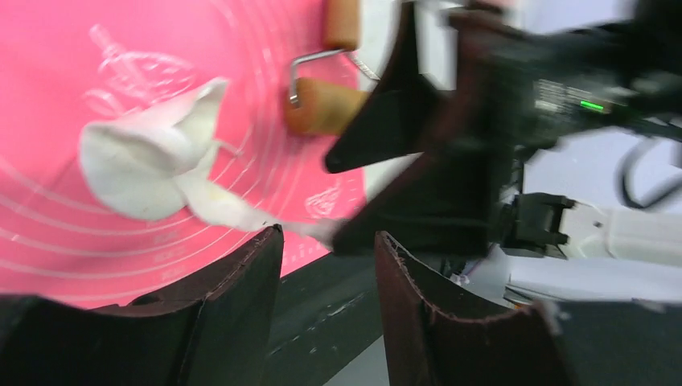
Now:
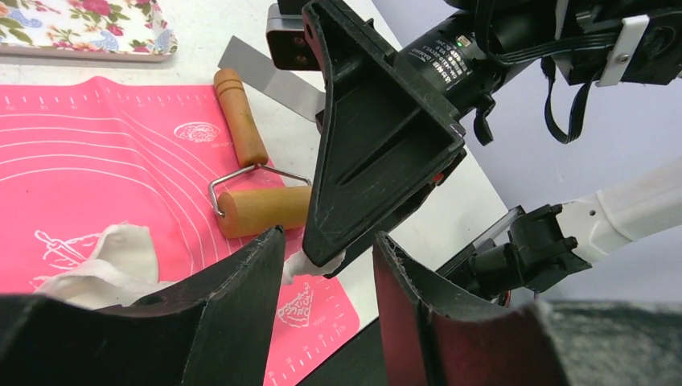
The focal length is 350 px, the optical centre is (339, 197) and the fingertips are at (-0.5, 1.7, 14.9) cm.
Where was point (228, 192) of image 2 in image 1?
[310, 79]
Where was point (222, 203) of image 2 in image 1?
[301, 89]
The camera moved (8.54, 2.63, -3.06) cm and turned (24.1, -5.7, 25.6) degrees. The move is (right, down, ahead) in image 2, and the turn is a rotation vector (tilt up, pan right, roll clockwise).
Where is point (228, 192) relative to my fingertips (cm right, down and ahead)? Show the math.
Match in image 1: (310, 79)
Lens distortion: small
With the camera's turn undone = (310, 79) rotated by (-24.1, 5.7, -25.6) degrees = (331, 241)
Parallax in x = 331 − 228 = 103 px
Pixels from centre = 331 − 339 = -8 px
Depth = (focal length × move right − pixels from centre × move ahead) / parallax = (350 × 8.54 − (-8) × (-3.06)) / 103 = (2989 − 24.48) / 103 = 2964.52 / 103 = 28.8 cm
Right of the camera = (x − centre x) × depth / focal length = (228 − 339) × 28.8 / 350 = -9.1 cm
Down from the camera = (y − centre y) × depth / focal length = (192 − 197) × 28.8 / 350 = -0.4 cm
From the fingertips = (right, down, depth) − fingertips = (-9.1, -0.4, 28.8) − (-0.5, 1.7, 14.9) = (-8.6, -2.1, 13.9) cm
Between the fingers? no
